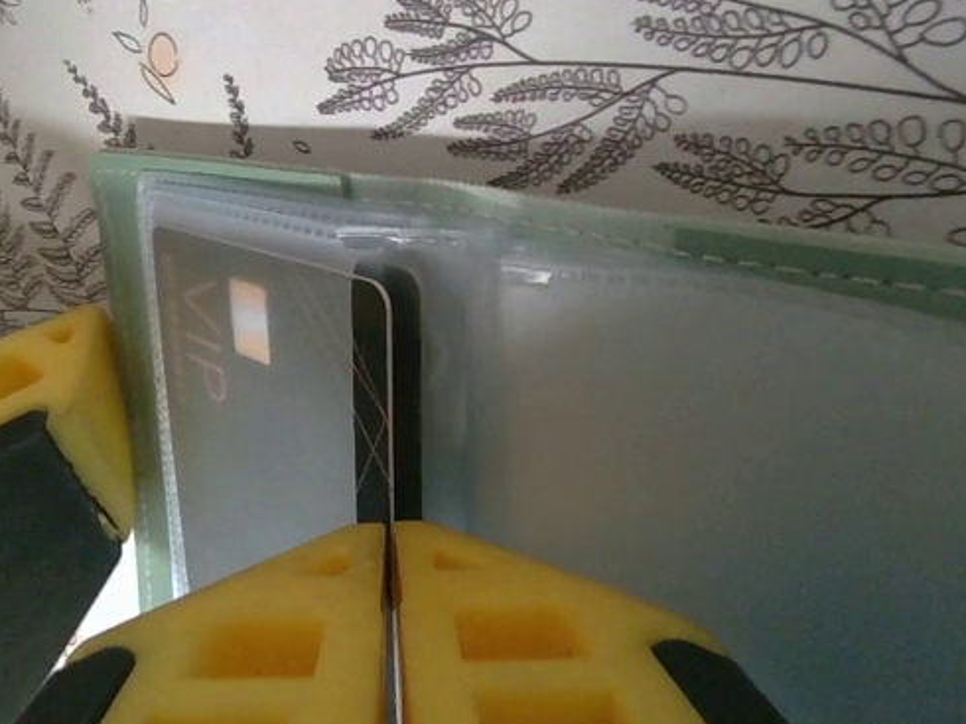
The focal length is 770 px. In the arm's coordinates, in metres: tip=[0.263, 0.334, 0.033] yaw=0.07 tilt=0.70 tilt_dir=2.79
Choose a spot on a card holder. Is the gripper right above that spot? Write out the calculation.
Card holder: pixel (850, 273)
Going straight down, the gripper lands at: (438, 521)
Gap right in the image ≈ 0.044 m
Gap up in the image ≈ 0.037 m
Image right, in the arm's axes = (cos(yaw), sin(yaw)) = (cos(0.07), sin(0.07)) = (0.998, 0.070)
Image up, in the arm's axes = (-sin(yaw), cos(yaw)) = (-0.070, 0.998)
Move = gap right × image right + gap up × image up = 0.044 × (0.998, 0.070) + 0.037 × (-0.070, 0.998) = (0.041, 0.040) m
Target = tip + move = (0.263, 0.334) + (0.041, 0.040) = (0.304, 0.374) m
Length of the move = √(0.041² + 0.040²) = 0.057 m
Lined up (within 0.02 m)? 0.057 ≥ 0.02, so no
